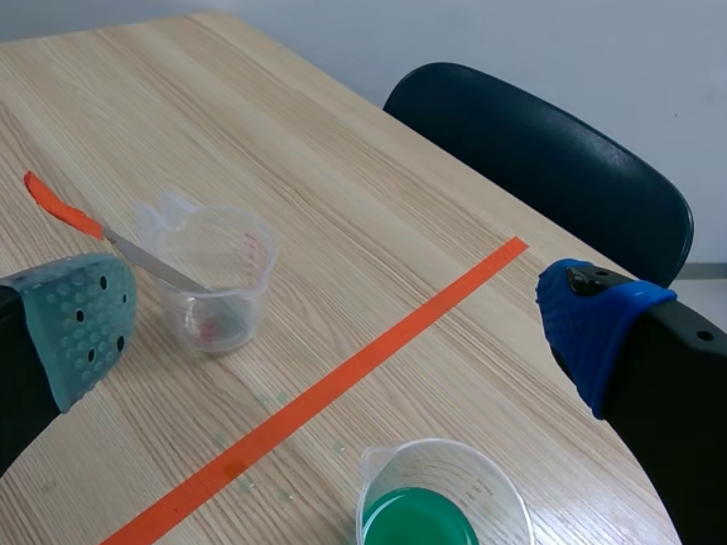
**Question:** Does the surface at (661, 9) sit beyond the 0.39 meters mark from the camera?
**Answer:** Yep

**Question:** Give me the range from the camera to the surface at (420, 293). Report lengths in m.
**Answer:** 0.471 meters

**Question:** Which is nearer in depth, the surface at (691, 534) or the surface at (99, 361)?
**Answer:** The surface at (691, 534)

**Question:** The surface at (241, 133) is less than 0.9 meters from camera, true?
**Answer:** Yep

**Question:** So how far away from us is the surface at (217, 191) in this picture (m)?
**Answer:** 0.525 meters

**Question:** How far does the camera sit from the surface at (587, 421) (m)?
**Answer:** 0.401 meters

